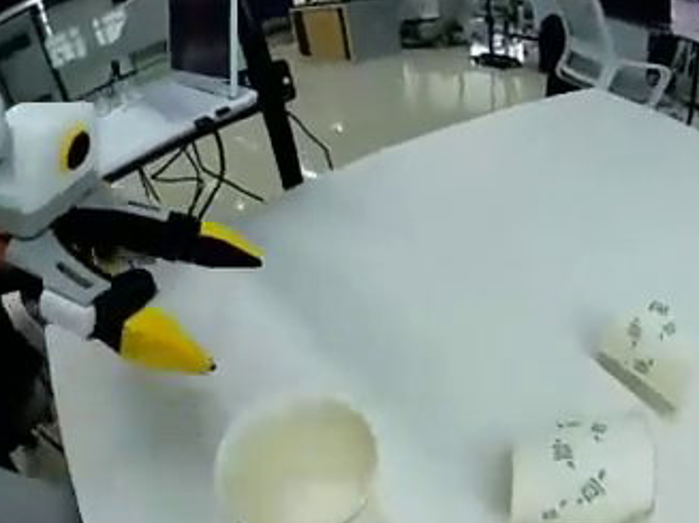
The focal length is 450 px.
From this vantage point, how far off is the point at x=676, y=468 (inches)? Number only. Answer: 9.0
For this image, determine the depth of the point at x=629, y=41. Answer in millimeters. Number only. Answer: 2792
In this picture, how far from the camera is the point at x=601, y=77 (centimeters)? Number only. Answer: 165.6
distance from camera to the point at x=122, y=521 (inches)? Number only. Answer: 9.8
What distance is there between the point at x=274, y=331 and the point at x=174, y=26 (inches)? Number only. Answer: 21.3
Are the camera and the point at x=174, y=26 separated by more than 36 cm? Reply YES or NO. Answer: YES
